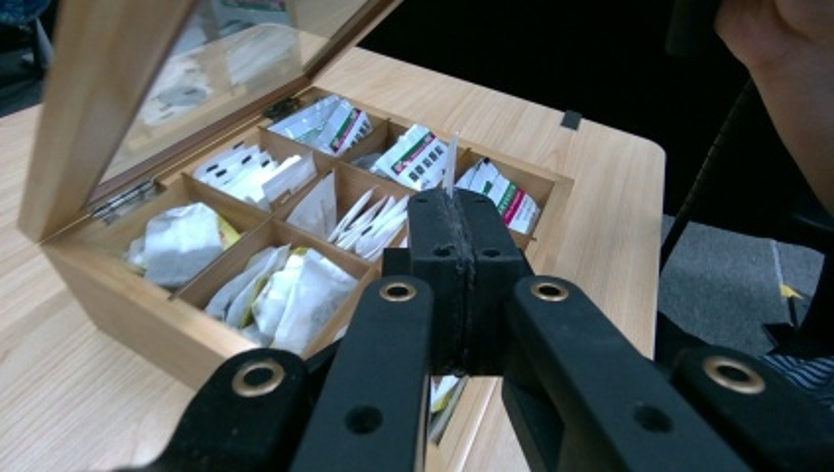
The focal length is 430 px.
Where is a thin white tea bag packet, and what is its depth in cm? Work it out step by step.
Pixel: (183, 244)
Edge pixels: (144, 245), (221, 245)
Span in pixels = 221 − 144 = 77 px
Real span ≈ 4.0 cm
Depth = focal length × real span / span in pixels = 430 × 4.0 / 77 = 22.3 cm
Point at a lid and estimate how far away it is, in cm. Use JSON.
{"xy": [126, 120], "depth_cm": 15.9}
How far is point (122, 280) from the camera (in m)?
0.199
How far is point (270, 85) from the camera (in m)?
0.300
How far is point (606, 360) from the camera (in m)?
0.060
